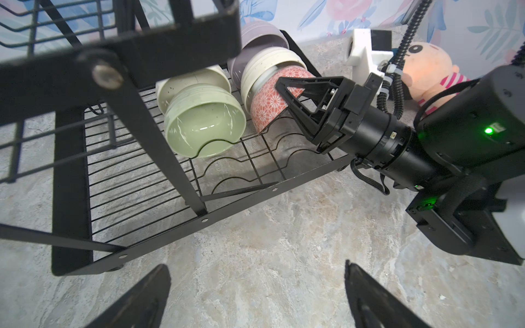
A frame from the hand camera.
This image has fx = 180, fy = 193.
<question>fingertips—the cream bowl near (x=270, y=65) distance? Reply in plain English.</question>
<answer>I estimate 24.4 cm.</answer>
<question>How far is it, along the gripper's heading, from the fingertips to the lavender bowl near (x=261, y=31)? Reply in plain English.</question>
<answer>Around 27.9 cm to go.</answer>
<question>Does the red-and-white patterned bowl near (x=270, y=105) lie on the left-hand or right-hand side of the gripper? Reply in plain English.</question>
<answer>Right, as far as I can tell.</answer>
<question>lateral/vertical alignment correction for the lavender bowl near (x=261, y=31)
Reply in plain English.</question>
<answer>Adjust 0.4 cm right and 13.5 cm up.</answer>
<question>Looking at the wrist camera feed, what's the up/down separation between the red-and-white patterned bowl near (x=270, y=105) and the gripper's pointing line? Reply in plain English.</question>
<answer>4.6 cm up relative to the gripper axis.</answer>
<question>What's the forward offset of the red-and-white patterned bowl near (x=270, y=105) from the fingertips along the tool axis? Reply in plain English.</question>
<answer>Around 19.0 cm to go.</answer>
